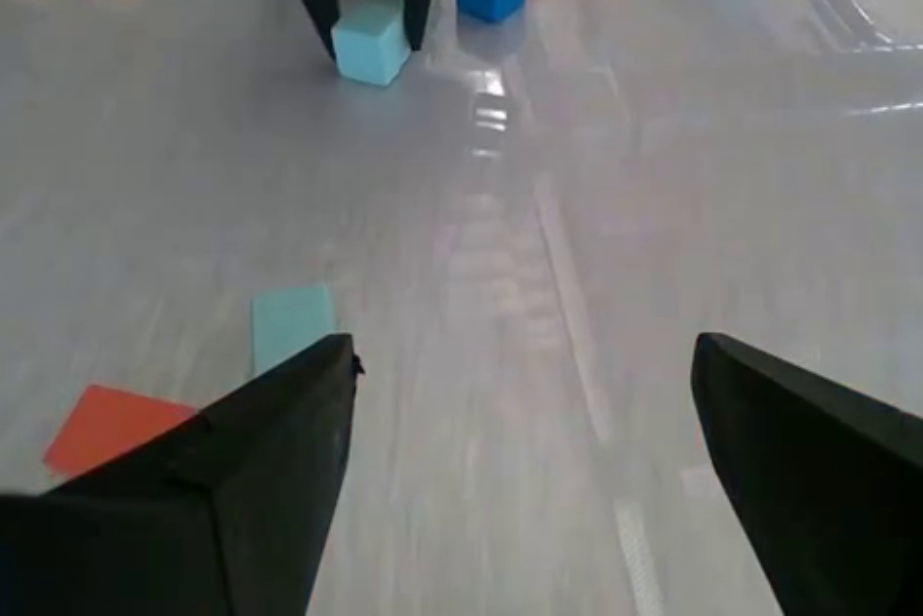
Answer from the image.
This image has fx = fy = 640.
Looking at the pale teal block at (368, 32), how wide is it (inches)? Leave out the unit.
1.4
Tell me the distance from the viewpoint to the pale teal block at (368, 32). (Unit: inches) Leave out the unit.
12.5
